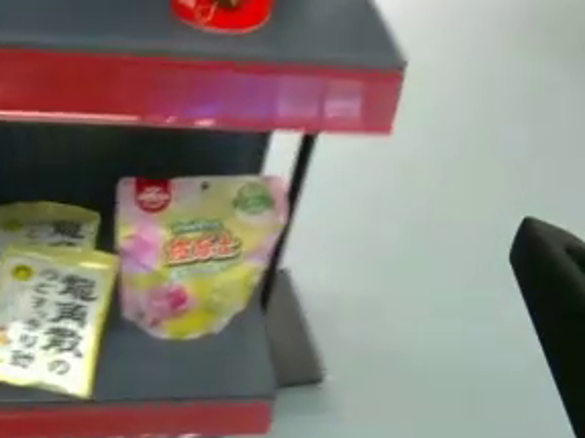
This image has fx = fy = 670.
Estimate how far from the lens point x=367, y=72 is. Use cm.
43.8

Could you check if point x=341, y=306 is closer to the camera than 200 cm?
Yes.

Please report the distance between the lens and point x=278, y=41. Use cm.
43.2

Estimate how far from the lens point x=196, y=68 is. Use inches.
16.0

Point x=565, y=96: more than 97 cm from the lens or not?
Yes.

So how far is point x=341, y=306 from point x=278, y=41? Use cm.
113.2

